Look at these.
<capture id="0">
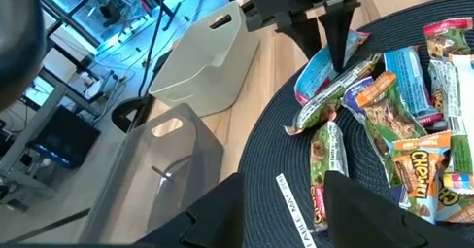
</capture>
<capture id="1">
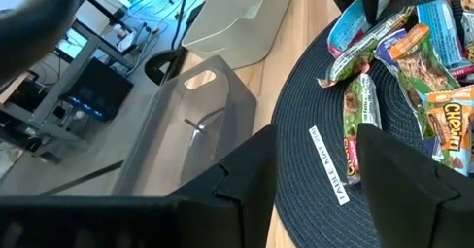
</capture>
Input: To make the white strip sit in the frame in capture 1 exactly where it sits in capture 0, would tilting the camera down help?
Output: no
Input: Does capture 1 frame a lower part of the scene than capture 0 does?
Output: yes
